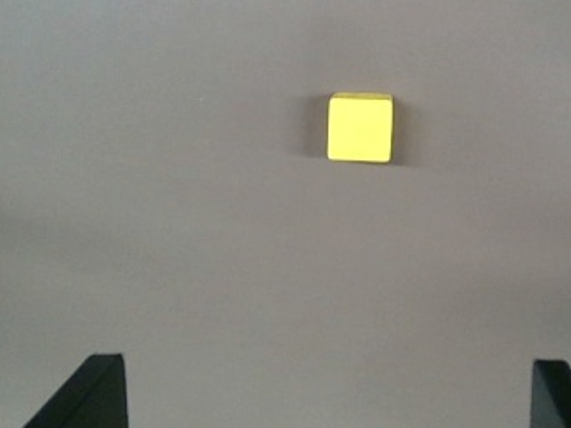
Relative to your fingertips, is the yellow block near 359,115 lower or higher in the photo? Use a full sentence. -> The yellow block near 359,115 is higher in the photo.
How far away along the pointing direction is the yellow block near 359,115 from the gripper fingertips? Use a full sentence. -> Moving straight along its axis, the tool tip reaches the level of the yellow block near 359,115 after 38.4 cm.
